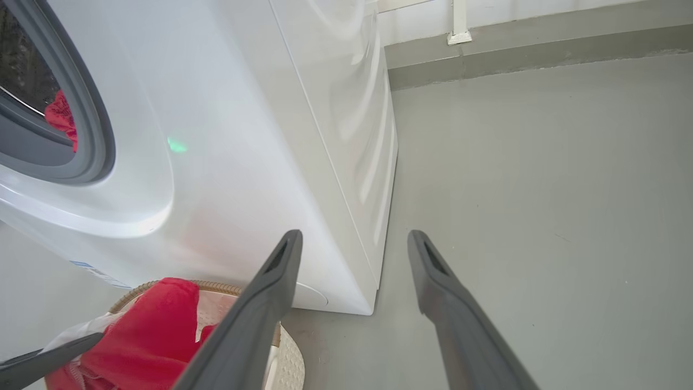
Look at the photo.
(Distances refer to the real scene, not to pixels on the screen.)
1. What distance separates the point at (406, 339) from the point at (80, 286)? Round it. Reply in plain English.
The 3D distance between the point at (406, 339) and the point at (80, 286) comes to 0.82 m.
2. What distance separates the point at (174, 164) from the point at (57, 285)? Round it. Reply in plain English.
The 3D distance between the point at (174, 164) and the point at (57, 285) comes to 0.84 m.
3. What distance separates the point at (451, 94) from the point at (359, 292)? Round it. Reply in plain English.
The 3D distance between the point at (451, 94) and the point at (359, 292) comes to 0.70 m.
